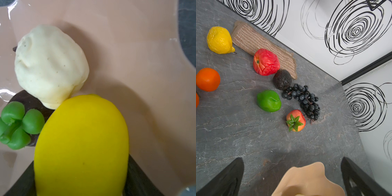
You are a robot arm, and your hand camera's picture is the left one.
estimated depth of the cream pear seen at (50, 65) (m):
0.085
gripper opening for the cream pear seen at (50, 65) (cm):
6.0
